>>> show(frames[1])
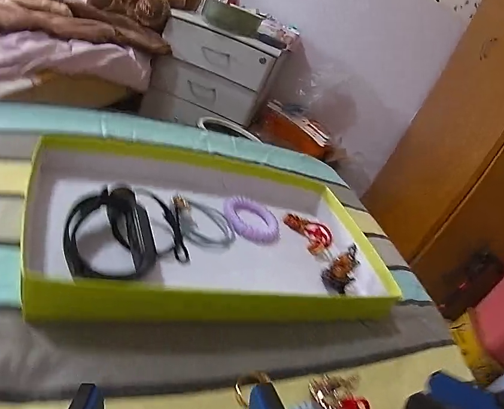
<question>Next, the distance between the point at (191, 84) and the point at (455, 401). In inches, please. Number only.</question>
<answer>48.7</answer>
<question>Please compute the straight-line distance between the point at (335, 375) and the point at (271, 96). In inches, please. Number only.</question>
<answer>59.5</answer>
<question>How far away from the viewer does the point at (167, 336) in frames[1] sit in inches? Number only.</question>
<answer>7.4</answer>
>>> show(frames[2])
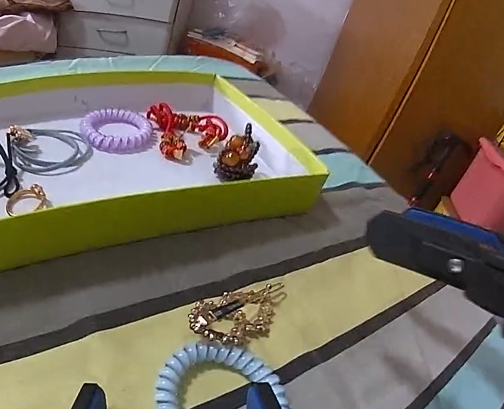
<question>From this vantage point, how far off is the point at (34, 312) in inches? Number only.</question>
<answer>5.0</answer>
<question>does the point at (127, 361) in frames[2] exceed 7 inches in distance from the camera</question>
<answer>No</answer>
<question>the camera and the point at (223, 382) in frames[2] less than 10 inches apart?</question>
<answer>Yes</answer>
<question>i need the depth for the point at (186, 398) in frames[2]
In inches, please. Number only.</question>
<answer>4.8</answer>
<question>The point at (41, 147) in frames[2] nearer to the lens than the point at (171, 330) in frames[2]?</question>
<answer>No</answer>
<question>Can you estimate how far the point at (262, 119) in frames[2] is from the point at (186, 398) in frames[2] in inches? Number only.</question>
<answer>8.2</answer>
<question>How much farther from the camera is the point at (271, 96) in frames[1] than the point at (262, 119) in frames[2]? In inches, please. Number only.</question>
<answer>52.5</answer>
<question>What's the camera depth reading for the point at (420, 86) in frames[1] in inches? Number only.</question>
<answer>59.8</answer>
